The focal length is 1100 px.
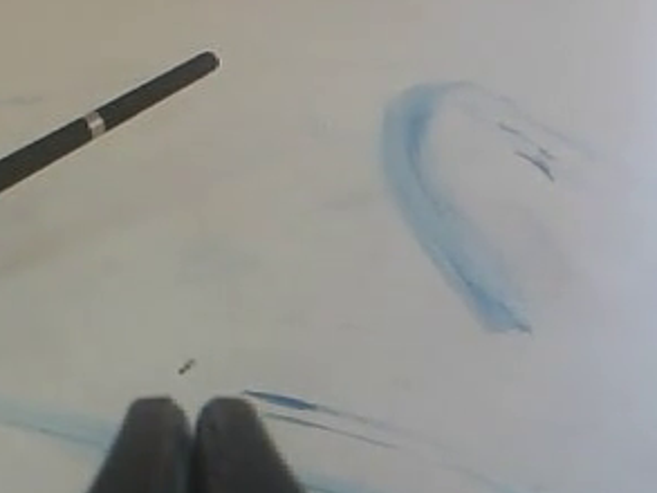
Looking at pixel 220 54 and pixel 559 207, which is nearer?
pixel 559 207

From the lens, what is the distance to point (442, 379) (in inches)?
13.87

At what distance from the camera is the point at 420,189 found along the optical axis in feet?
1.41

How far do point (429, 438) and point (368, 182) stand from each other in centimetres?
12.8

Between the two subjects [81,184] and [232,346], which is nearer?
[232,346]

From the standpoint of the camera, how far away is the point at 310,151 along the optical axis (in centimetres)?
44.9

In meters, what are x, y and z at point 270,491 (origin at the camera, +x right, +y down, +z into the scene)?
(-0.005, 0.021, 0.095)

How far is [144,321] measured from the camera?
14.57 inches

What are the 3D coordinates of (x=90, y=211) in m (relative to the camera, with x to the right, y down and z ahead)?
(-0.091, -0.013, 0.419)

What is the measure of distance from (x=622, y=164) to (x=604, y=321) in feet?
0.30

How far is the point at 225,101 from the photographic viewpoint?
0.48 meters

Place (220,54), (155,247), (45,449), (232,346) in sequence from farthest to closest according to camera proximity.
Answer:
(220,54), (155,247), (232,346), (45,449)

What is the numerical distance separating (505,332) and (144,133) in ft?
0.59

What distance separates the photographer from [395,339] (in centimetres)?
36.5

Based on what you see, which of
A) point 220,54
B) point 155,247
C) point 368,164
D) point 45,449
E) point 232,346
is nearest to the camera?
point 45,449

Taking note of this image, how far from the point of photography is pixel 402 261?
39.6 cm

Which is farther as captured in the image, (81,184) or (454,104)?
(454,104)

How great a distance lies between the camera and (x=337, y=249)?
0.40m

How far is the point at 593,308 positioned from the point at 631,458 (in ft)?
0.20

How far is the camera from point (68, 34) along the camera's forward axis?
531 mm

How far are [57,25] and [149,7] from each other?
4.8 centimetres

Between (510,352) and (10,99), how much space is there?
0.836 feet

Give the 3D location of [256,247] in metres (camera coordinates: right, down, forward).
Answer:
(-0.026, 0.000, 0.401)
